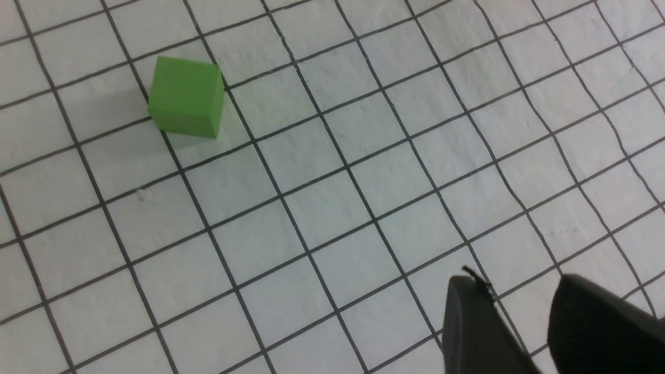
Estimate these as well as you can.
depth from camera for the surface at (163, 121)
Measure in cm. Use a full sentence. Looking through the camera, the surface at (163, 121) is about 27.7 cm away.
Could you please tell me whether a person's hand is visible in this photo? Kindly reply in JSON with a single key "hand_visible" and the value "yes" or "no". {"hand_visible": "no"}
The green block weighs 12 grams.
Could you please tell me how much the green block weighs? 12 grams
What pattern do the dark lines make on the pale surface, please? A grid of squares
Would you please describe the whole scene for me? A green block sits on a pale surface marked with dark crossing lines, towards the upper left of the view. Black parts, probably belonging to the gripper, reach in from the lower right. The rest of the surface looks mostly empty.
